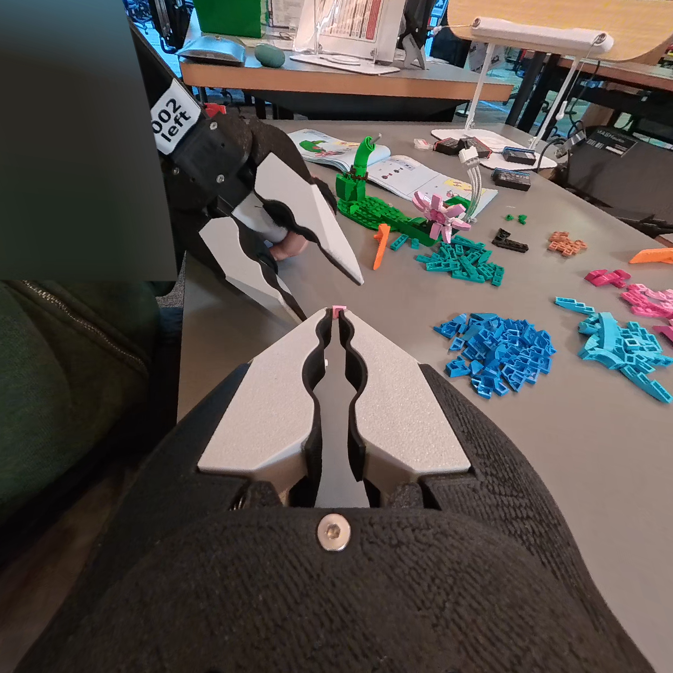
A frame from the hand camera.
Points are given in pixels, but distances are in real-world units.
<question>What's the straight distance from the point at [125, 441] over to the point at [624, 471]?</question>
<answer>Roughly 383 mm</answer>
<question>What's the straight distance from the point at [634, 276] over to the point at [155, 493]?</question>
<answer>Roughly 462 mm</answer>
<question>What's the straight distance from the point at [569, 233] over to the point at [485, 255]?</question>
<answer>Roughly 165 mm</answer>
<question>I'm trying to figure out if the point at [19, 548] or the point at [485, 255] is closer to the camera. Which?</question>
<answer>The point at [19, 548]</answer>
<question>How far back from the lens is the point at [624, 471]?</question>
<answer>Roughly 173 mm</answer>
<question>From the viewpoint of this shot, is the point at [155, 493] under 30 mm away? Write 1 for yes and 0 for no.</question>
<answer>0</answer>
